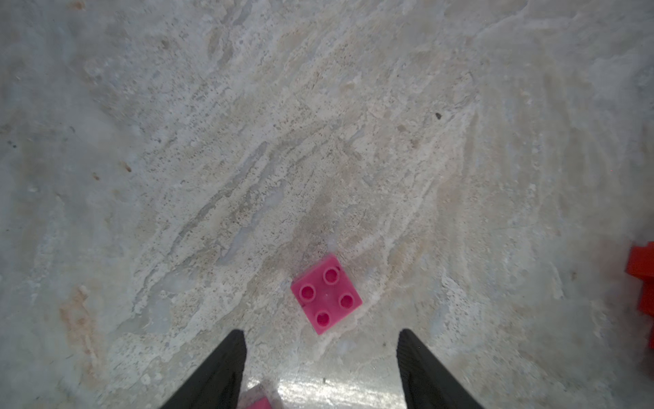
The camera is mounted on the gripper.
Determine whether the pink block at (328, 297) is narrower than 0.01 metres.
=> no
For this image, determine the depth of the pink block at (328, 297).
=> The z-distance from the camera to the pink block at (328, 297) is 0.133 metres.
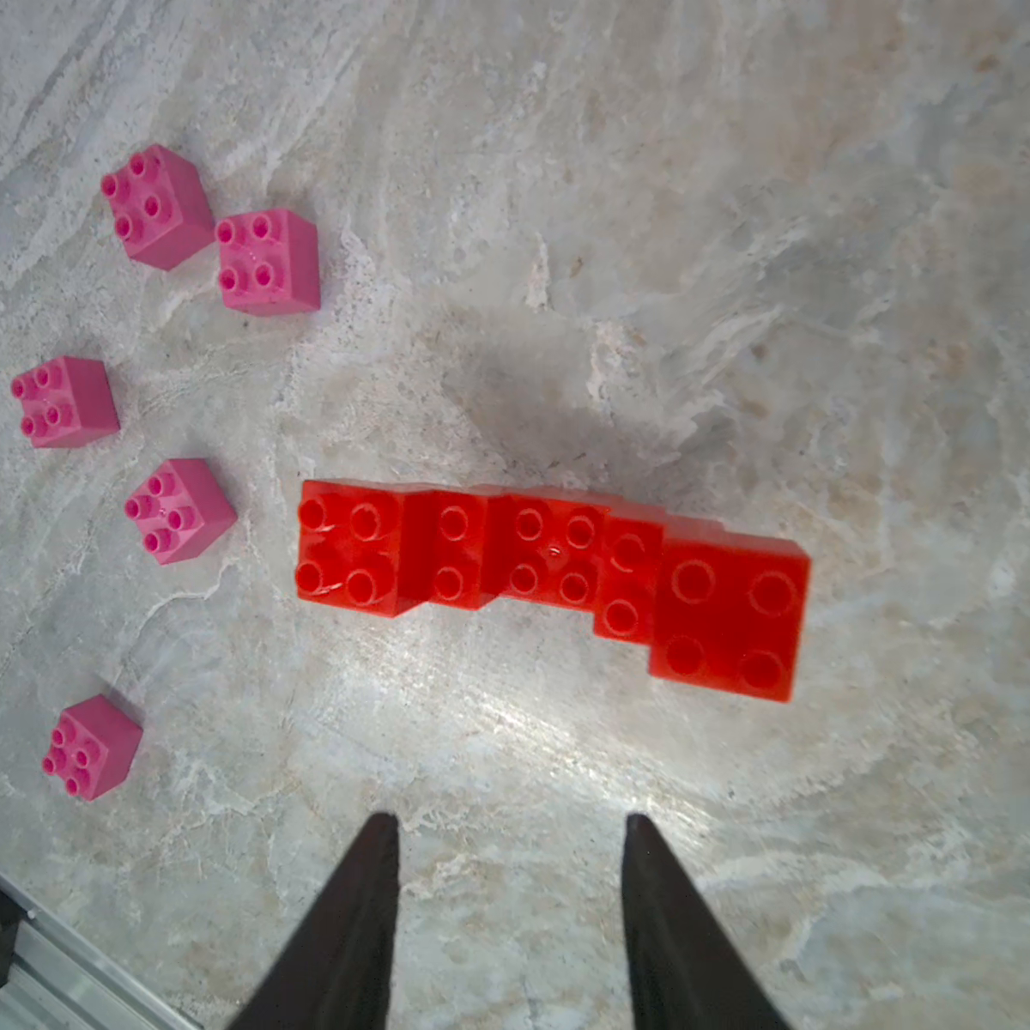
For this image, determine the depth of the pink lego brick at (180, 509).
=> The z-distance from the camera to the pink lego brick at (180, 509) is 0.239 metres.
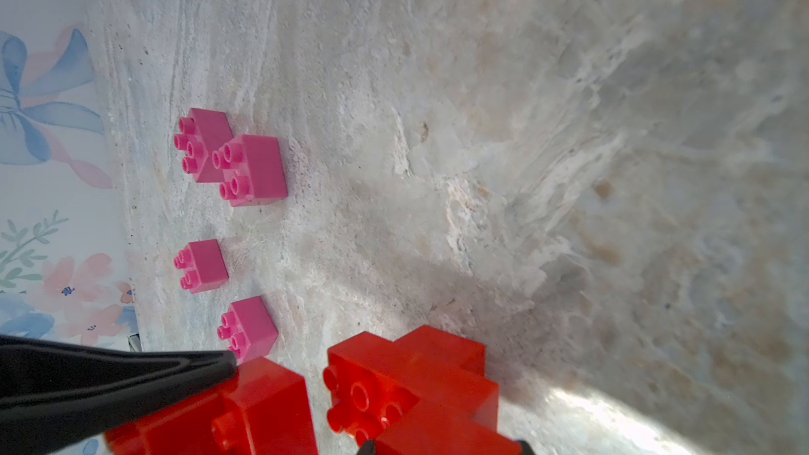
For this image, determine the depth of the square pink studded plastic brick at (246, 158).
=> The z-distance from the camera to the square pink studded plastic brick at (246, 158) is 0.177 metres.
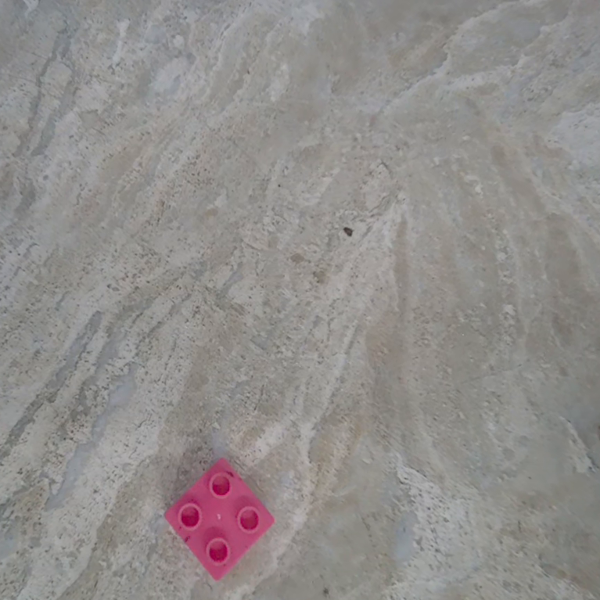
For this image, determine the depth of the pink block at (217, 516).
=> The z-distance from the camera to the pink block at (217, 516) is 0.205 metres.
